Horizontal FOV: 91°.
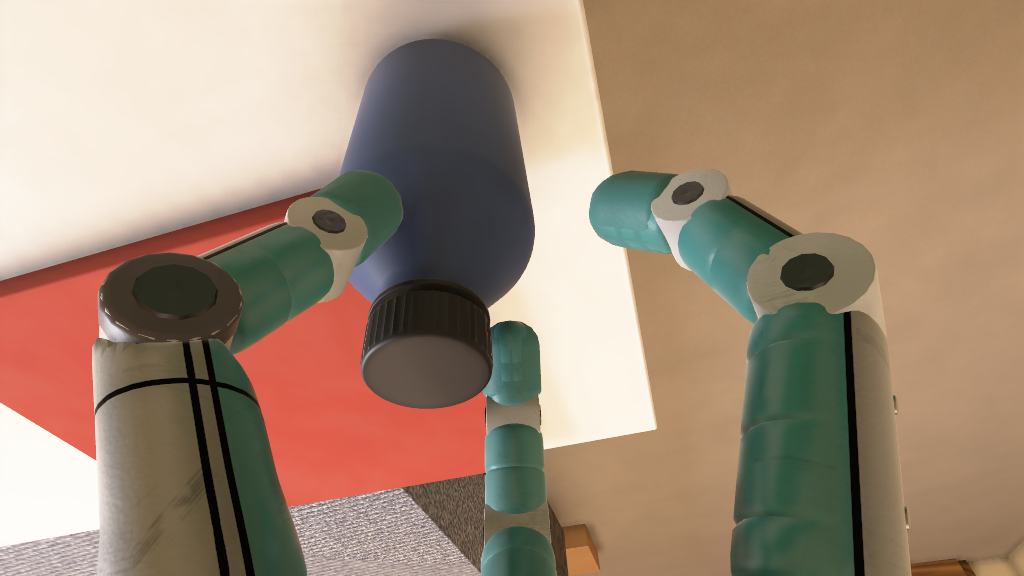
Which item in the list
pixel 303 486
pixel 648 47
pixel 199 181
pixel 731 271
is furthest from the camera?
pixel 648 47

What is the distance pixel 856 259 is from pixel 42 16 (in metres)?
0.241

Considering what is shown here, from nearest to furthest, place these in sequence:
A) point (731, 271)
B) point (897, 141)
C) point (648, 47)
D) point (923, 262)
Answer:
point (731, 271), point (648, 47), point (897, 141), point (923, 262)

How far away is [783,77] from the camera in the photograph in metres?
0.900

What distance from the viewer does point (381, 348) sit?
9.9cm

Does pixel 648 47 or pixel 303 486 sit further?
pixel 648 47

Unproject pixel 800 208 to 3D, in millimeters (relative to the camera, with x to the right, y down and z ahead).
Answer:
(624, -172, 1088)

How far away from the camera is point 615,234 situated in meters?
0.102

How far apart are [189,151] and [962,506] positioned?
2.927 meters

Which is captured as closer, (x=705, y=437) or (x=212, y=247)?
(x=212, y=247)

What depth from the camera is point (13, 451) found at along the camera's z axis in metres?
0.338

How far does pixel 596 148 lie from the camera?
0.669ft

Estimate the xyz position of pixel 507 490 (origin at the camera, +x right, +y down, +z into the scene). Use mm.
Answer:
(-1, 47, 117)

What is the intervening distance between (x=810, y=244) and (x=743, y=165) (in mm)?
1066

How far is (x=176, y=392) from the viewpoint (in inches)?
2.14

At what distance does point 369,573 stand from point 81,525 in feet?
2.793

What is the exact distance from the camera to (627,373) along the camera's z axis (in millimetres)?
301

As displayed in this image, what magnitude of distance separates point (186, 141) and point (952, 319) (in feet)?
5.680

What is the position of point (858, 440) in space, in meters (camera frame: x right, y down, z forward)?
(0.035, 0.015, 0.051)

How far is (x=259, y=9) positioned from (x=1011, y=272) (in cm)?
168.3

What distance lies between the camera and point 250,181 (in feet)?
0.687

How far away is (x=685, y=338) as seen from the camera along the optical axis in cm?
135.6
